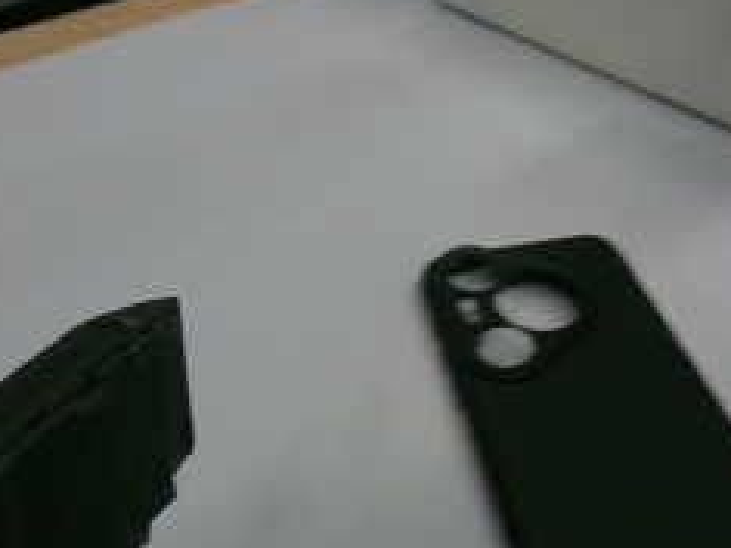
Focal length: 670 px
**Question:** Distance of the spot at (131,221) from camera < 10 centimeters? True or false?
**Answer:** false

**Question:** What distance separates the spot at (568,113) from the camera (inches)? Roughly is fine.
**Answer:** approx. 13 inches

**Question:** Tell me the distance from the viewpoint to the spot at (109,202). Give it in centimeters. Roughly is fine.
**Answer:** approx. 30 centimeters

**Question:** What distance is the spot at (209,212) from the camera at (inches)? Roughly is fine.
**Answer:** approx. 11 inches

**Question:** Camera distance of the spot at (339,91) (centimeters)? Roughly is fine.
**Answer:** approx. 36 centimeters

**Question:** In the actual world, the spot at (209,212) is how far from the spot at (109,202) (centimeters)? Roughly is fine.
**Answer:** approx. 4 centimeters

